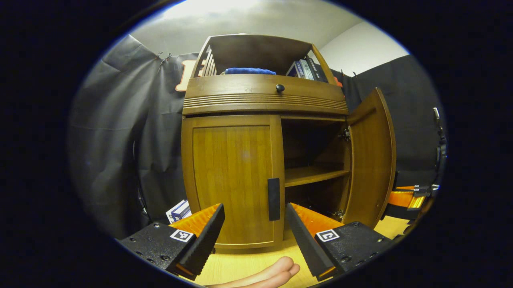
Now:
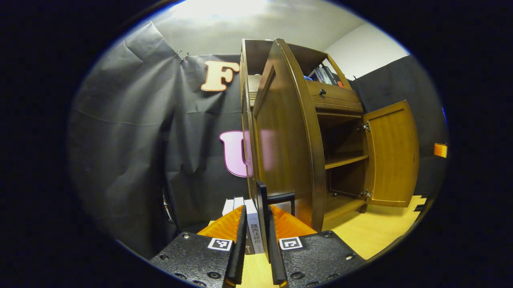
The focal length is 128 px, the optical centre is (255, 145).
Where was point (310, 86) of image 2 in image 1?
[264, 82]
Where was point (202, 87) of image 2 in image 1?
[177, 87]
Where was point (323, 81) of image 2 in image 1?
[302, 75]
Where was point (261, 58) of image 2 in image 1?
[231, 53]
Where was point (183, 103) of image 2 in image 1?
[158, 104]
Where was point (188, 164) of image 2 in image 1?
[158, 163]
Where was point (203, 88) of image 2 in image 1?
[177, 88]
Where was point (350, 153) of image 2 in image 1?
[329, 164]
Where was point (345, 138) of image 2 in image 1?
[326, 145]
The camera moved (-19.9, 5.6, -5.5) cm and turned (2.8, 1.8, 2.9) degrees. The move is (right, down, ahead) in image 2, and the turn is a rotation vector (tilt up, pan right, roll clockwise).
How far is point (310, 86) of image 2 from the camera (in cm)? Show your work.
Same point in image 1: (264, 82)
Lens distortion: too large to triangulate
Estimated depth ≈ 40.4 cm
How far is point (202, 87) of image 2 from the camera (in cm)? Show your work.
Same point in image 1: (177, 87)
Lens distortion: too large to triangulate
Estimated depth ≈ 68.0 cm
